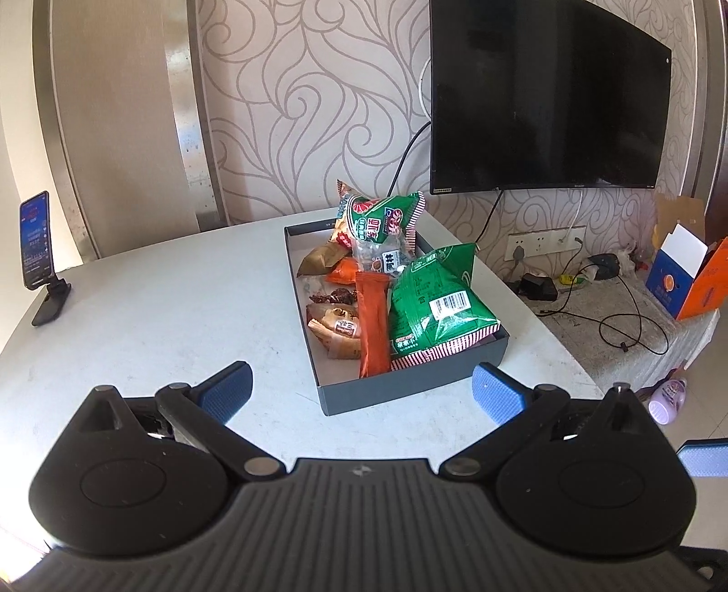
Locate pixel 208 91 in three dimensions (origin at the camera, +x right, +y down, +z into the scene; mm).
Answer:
(-309, -389, 548)

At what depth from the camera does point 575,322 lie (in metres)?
0.851

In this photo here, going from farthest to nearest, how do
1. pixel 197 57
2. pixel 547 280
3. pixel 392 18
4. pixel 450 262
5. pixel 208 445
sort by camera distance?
pixel 547 280
pixel 392 18
pixel 197 57
pixel 450 262
pixel 208 445

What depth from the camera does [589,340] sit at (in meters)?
0.787

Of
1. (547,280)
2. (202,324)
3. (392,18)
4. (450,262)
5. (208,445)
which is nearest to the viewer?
(208,445)

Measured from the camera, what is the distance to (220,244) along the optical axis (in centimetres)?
54.1

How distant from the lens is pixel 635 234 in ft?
3.469

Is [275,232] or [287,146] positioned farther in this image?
[287,146]

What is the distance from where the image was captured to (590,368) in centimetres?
71.0

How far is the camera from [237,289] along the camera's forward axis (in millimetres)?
429

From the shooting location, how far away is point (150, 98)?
48.0 centimetres

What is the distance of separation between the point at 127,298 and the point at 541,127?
0.895m

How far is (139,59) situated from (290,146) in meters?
0.382

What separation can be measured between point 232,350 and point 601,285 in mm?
1165

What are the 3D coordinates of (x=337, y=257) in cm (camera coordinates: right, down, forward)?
(-3.2, -3.6, 42.4)

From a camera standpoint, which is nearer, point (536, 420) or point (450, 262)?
point (536, 420)

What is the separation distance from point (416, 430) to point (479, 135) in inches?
24.34

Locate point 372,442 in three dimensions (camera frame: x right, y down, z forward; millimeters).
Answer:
(7, 123, 248)

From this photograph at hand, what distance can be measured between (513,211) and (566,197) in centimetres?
21.5

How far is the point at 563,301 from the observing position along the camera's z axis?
929 millimetres

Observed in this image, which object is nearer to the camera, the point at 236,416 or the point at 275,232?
the point at 236,416

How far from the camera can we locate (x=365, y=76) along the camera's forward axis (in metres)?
0.606

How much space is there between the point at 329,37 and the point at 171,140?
1.220ft
